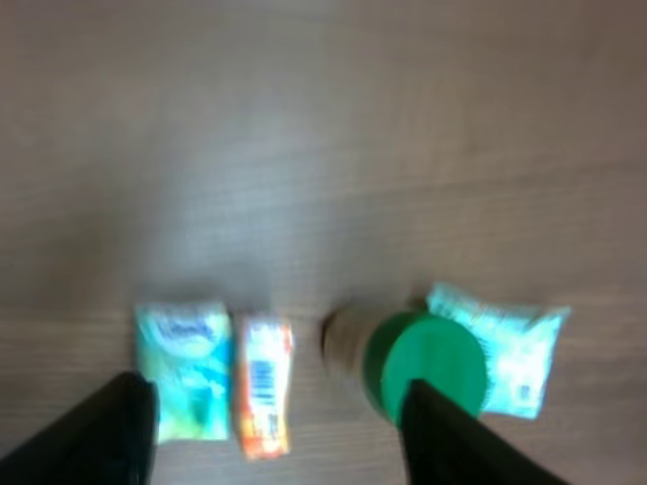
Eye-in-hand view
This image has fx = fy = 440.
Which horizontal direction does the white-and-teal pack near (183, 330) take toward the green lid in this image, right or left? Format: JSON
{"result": "right"}
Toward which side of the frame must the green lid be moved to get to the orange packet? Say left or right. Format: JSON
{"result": "left"}
